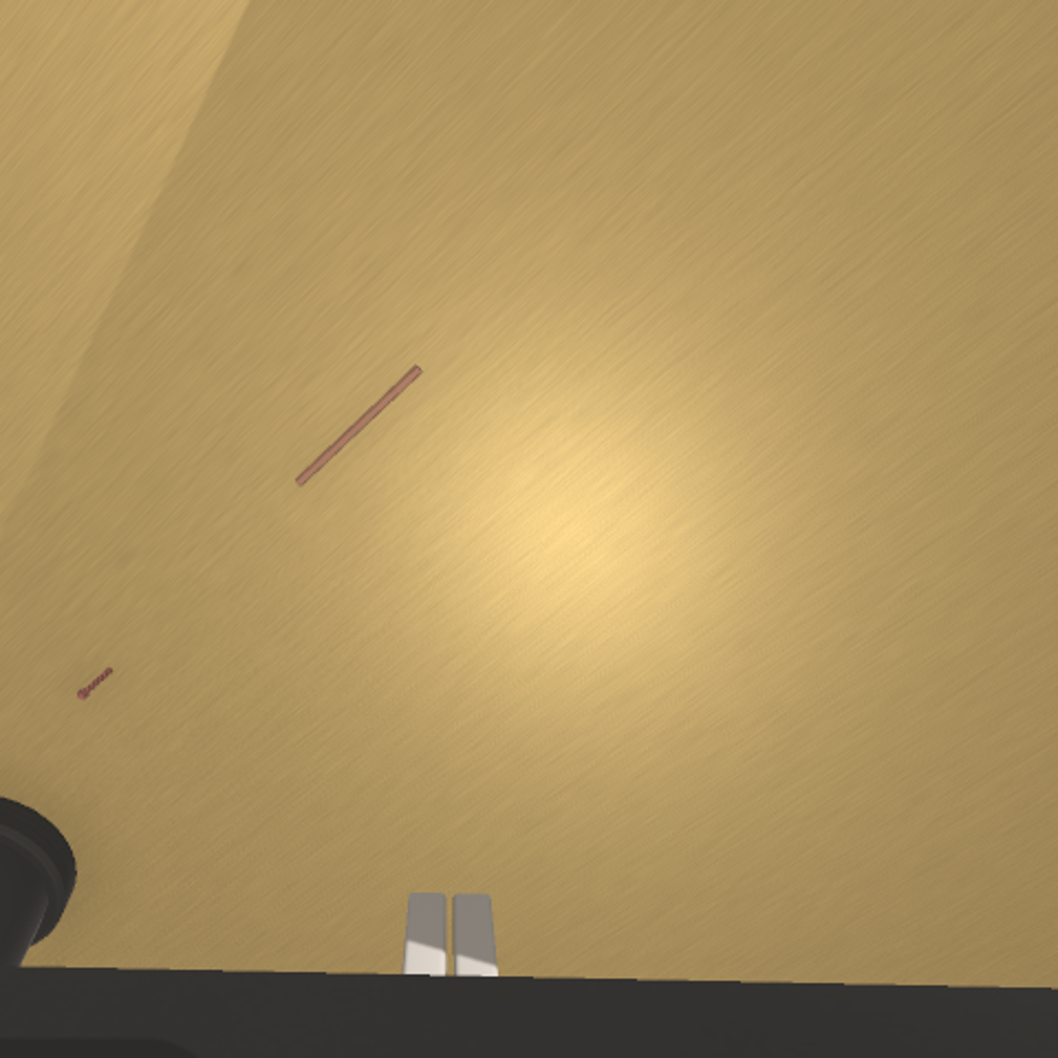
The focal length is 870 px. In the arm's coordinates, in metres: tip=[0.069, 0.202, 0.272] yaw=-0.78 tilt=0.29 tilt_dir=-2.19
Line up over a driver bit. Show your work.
Driver bit: at (360, 424)
Where the gripper would land: (418, 438)
Error right in the image ~ -0.025 m
Error up in the image ~ 0.008 m
Image right, in the arm's axes = (cos(yaw), sin(yaw)) = (cos(-0.78), sin(-0.78)) = (0.711, -0.703)
Image up, in the arm's axes = (-sin(yaw), cos(yaw)) = (0.703, 0.711)
Move = error right * image right + error up * image up = -0.025 * (0.711, -0.703) + 0.008 * (0.703, 0.711) = (-0.012, 0.023) m
Goal = tip + move = (0.069, 0.202) + (-0.012, 0.023) = (0.057, 0.225) m
Length of the move = sqrt((-0.012)**2 + 0.023**2) = 0.026 m
Lined up before moving (within 0.02 m)? 0.026 >= 0.02, so no
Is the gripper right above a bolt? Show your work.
Bolt: at (84, 691)
Where the gripper would land: (418, 438)
Error right in the image ~ -0.159 m
Error up in the image ~ -0.119 m
Image right, in the arm's axes = (cos(yaw), sin(yaw)) = (cos(-0.78), sin(-0.78)) = (0.711, -0.703)
Image up, in the arm's axes = (-sin(yaw), cos(yaw)) = (0.703, 0.711)
Move = error right * image right + error up * image up = -0.159 * (0.711, -0.703) + (-0.119) * (0.703, 0.711) = (-0.197, 0.027) m
Goal = tip + move = (0.069, 0.202) + (-0.197, 0.027) = (-0.128, 0.229) m
Length of the move = sqrt((-0.197)**2 + 0.027**2) = 0.199 m
Lined up (within 0.02 m)? 0.199 >= 0.02, so no
